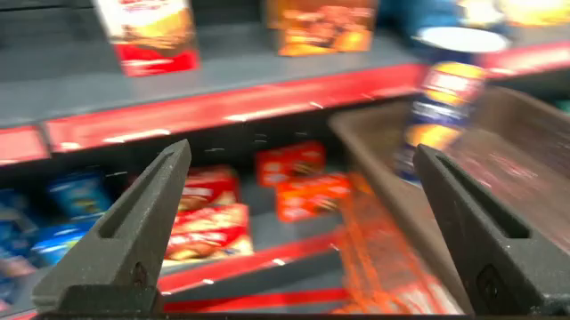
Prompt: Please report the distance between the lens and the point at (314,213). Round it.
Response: 25 in

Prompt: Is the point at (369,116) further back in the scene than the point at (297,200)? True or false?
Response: false

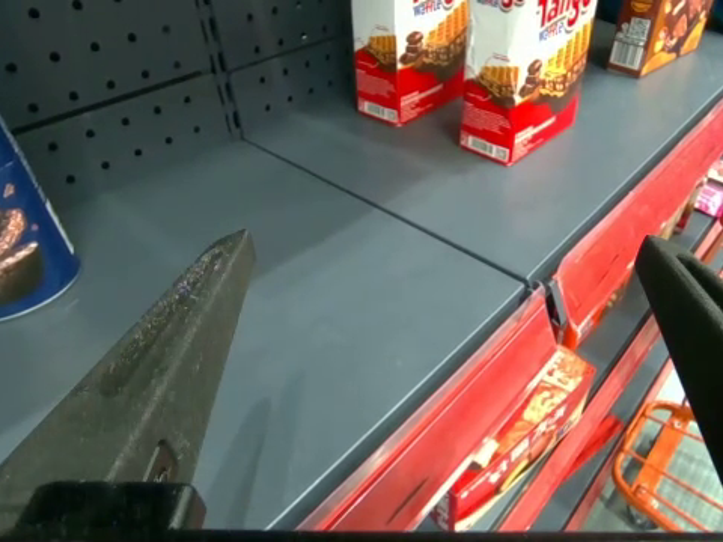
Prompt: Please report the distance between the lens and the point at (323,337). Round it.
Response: 11 in

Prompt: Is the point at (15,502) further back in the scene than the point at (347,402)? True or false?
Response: false

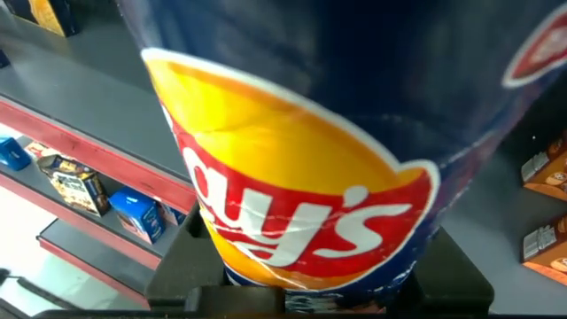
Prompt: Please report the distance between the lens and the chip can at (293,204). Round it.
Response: 2 in

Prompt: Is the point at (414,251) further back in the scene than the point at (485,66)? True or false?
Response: true

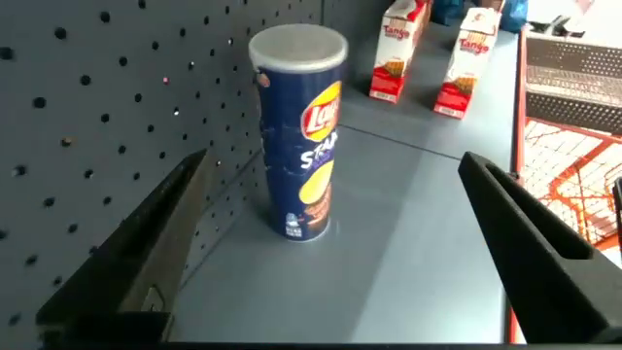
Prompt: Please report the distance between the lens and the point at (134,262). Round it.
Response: 3 in

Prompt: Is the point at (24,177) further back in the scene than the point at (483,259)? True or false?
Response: false

